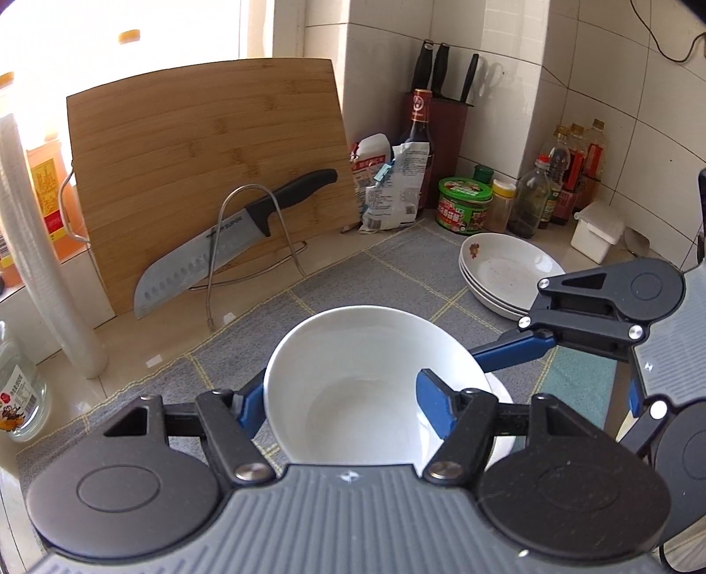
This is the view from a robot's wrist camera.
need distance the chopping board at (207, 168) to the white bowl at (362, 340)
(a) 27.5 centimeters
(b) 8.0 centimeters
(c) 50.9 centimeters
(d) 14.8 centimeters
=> a
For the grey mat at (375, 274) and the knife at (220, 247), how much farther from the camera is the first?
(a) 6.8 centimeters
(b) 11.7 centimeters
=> b
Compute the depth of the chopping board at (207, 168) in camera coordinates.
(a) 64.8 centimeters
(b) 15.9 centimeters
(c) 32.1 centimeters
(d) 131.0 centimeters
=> c
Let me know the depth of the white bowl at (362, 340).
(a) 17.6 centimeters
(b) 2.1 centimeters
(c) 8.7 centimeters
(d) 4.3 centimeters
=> a
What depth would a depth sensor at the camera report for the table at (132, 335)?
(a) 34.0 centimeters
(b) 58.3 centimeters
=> a
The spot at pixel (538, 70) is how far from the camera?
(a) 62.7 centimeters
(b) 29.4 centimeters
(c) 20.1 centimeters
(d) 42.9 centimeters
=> d
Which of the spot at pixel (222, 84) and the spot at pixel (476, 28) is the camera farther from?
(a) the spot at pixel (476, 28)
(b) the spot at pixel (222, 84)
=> a
